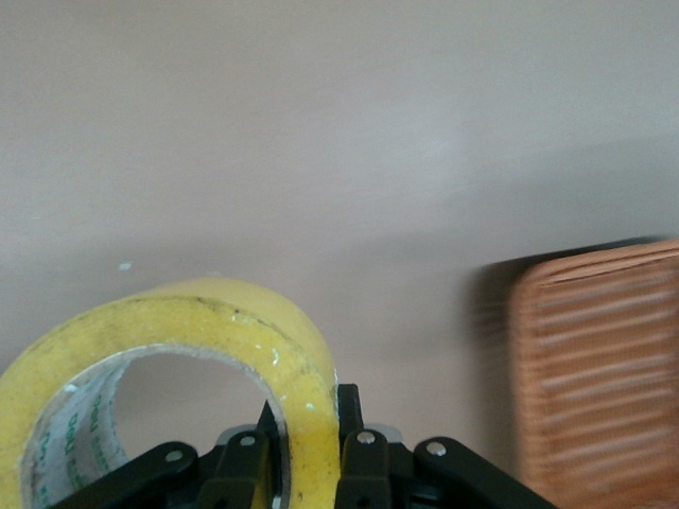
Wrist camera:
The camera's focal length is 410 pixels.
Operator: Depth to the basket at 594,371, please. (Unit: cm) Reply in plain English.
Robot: Looking through the camera, the basket at 594,371 is about 41.6 cm away.
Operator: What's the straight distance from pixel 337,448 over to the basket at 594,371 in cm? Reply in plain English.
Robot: Between pixel 337,448 and the basket at 594,371, the distance is 39.9 cm.
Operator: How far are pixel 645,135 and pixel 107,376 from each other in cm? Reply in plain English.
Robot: Pixel 645,135 and pixel 107,376 are 48.3 cm apart.
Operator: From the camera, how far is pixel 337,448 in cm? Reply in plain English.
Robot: Pixel 337,448 is at a depth of 12.0 cm.
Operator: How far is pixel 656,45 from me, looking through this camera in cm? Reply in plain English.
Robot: Seen from the camera, pixel 656,45 lies at a depth of 38.6 cm.
